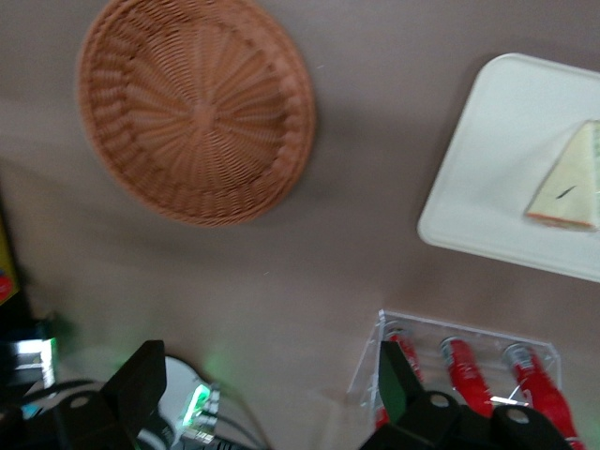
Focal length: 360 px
Along the approach direction, how far must the gripper still advance to reach the basket @ column 197, row 102? Answer: 348 millimetres or so.
Tell me the sideways offset of the basket @ column 197, row 102 relative to the end effector. Answer: 125 millimetres left, approximately.
How far vertically does the basket @ column 197, row 102 sit from the gripper's forward line, in the gripper's own frame? Answer: You need 165 millimetres up.
